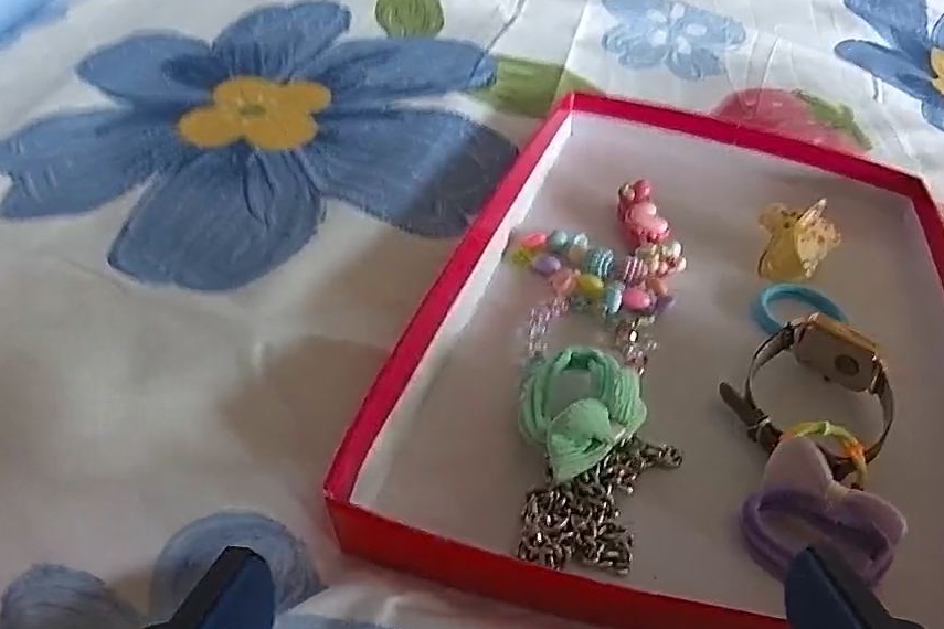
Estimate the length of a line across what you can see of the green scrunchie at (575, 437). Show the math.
True span ≈ 3.9 cm
Edges: (527, 439), (632, 369)
Apparent span = √((632 - 527)² + (439 - 369)²) = 126 px
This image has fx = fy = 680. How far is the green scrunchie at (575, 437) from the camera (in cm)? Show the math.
Distance = focal length × true span / apparent span = 680 × 3.9 / 126 = 21.0 cm
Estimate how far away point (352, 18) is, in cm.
40.9
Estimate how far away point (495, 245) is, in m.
0.282
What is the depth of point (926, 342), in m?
0.273
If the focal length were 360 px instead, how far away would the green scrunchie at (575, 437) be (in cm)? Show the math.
Distance = focal length × true span / apparent span = 360 × 3.9 / 126 = 11.1 cm
